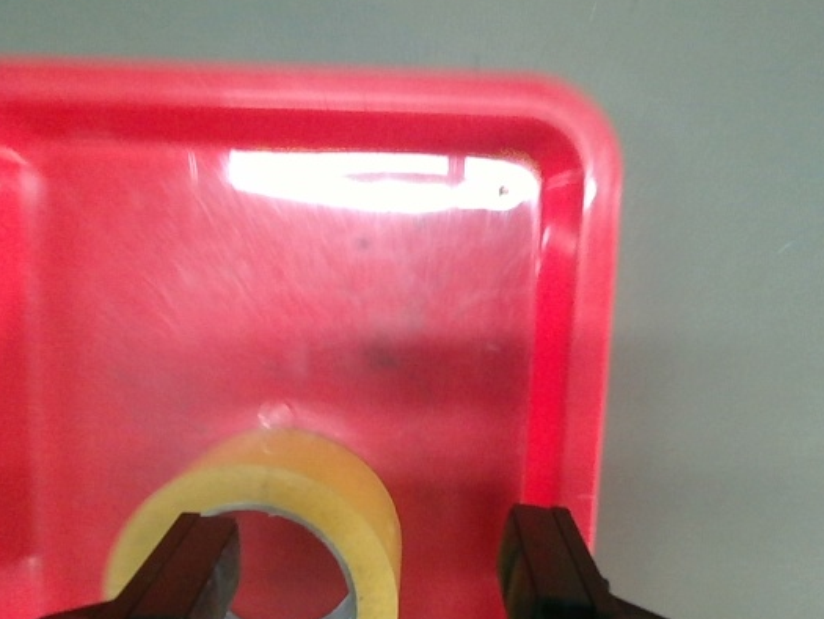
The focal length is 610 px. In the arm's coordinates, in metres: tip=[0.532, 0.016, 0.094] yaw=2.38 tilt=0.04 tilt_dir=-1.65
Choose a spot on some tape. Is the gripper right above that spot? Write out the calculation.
Tape: at (298, 476)
Going straight down, the gripper lands at: (391, 450)
Offset right in the picture ≈ -0.027 m
Offset up in the picture ≈ 0.009 m, after correcting for the viewing angle (in raw pixels, the point is below the landing spot)
Picture right, in the arm's axes = (cos(yaw), sin(yaw)) = (cos(2.38), sin(2.38)) = (-0.724, 0.690)
Picture up, in the arm's axes = (-sin(yaw), cos(yaw)) = (-0.690, -0.724)
Move = offset right * picture right + offset up * picture up = -0.027 * (-0.724, 0.690) + 0.009 * (-0.690, -0.724) = (0.013, -0.025) m
Target = tip + move = (0.532, 0.016) + (0.013, -0.025) = (0.545, -0.009) m
Distance to move = sqrt(0.013^2 + (-0.025)^2) = 0.028 m
Lined up (within 0.02 m)? 0.028 >= 0.02, so no
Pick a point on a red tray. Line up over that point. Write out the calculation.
Red tray: at (176, 258)
Going straight down, the gripper lands at: (391, 450)
Offset right in the picture ≈ -0.089 m
Offset up in the picture ≈ 0.083 m
Picture right, in the arm's axes = (cos(yaw), sin(yaw)) = (cos(2.38), sin(2.38)) = (-0.724, 0.690)
Picture up, in the arm's axes = (-sin(yaw), cos(yaw)) = (-0.690, -0.724)
Move = offset right * picture right + offset up * picture up = -0.089 * (-0.724, 0.690) + 0.083 * (-0.690, -0.724) = (0.007, -0.122) m
Target = tip + move = (0.532, 0.016) + (0.007, -0.122) = (0.539, -0.106) m
Distance to move = sqrt(0.007^2 + (-0.122)^2) = 0.122 m
Lined up before moving (within 0.02 m)? 0.122 >= 0.02, so no
